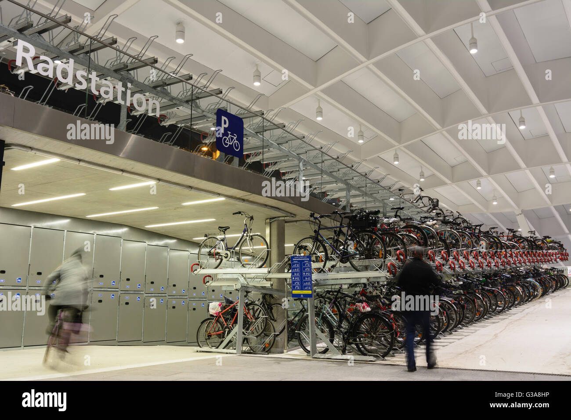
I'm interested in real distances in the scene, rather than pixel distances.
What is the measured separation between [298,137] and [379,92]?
5.98m

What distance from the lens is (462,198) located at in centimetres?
2570

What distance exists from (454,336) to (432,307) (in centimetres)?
333

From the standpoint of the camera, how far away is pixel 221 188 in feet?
28.0

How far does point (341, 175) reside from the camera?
12250 millimetres

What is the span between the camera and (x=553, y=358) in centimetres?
634

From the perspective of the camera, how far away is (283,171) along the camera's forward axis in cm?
1040

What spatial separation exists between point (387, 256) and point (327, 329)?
1827 mm

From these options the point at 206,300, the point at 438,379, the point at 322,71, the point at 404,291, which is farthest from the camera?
the point at 206,300

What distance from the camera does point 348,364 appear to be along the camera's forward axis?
23.5 ft

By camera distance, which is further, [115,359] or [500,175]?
[500,175]

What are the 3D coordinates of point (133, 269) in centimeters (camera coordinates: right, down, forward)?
(-434, 170, 1294)

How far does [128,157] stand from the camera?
6.71 m

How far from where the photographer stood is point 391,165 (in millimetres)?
20344

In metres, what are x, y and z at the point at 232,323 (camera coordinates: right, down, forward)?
(-1.24, 2.63, 10.55)

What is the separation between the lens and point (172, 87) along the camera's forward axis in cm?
784

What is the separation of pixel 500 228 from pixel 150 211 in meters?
28.5

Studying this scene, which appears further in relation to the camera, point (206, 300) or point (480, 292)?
point (206, 300)

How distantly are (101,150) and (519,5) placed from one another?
29.5 ft

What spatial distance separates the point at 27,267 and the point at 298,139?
22.2 ft

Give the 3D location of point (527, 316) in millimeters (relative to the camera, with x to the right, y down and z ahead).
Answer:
(6406, 2805, 11984)

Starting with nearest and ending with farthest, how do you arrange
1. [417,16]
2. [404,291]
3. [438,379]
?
1. [438,379]
2. [404,291]
3. [417,16]

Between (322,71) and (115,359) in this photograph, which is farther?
(322,71)
